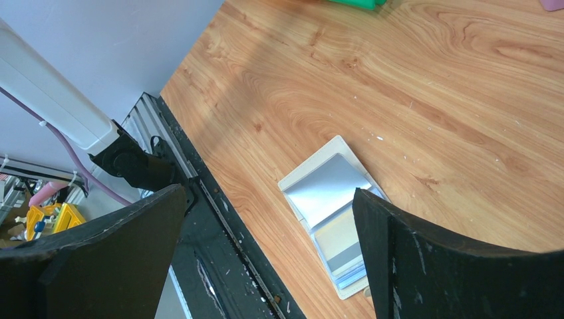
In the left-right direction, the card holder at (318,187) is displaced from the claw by 5.1 cm to the right.
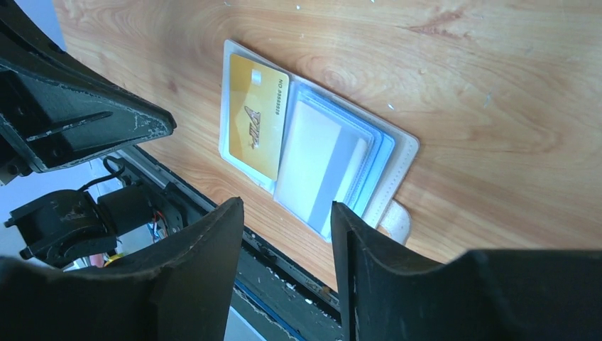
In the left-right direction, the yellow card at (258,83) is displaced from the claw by 2.2 cm to the left.
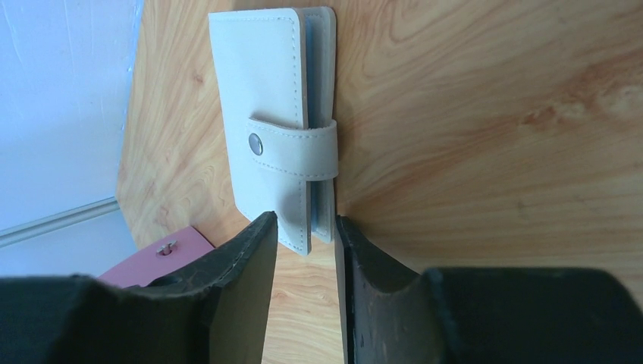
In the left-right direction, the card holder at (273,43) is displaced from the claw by 1.1 cm to the left.
